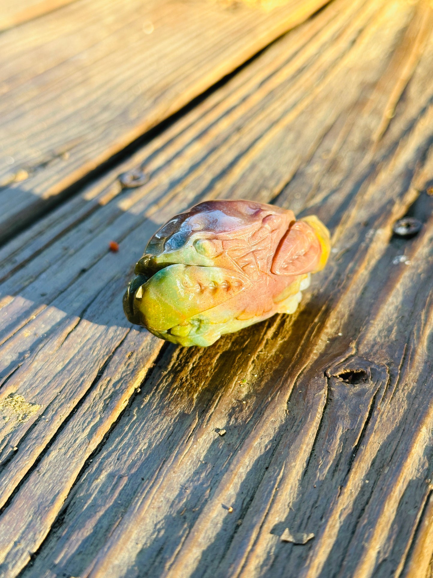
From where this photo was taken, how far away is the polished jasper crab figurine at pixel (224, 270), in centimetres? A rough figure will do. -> Approx. 20 centimetres.
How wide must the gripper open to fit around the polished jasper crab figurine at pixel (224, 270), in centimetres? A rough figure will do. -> Approx. 3 centimetres.
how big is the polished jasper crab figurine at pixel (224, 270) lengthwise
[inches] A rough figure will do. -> Approx. 2 inches.
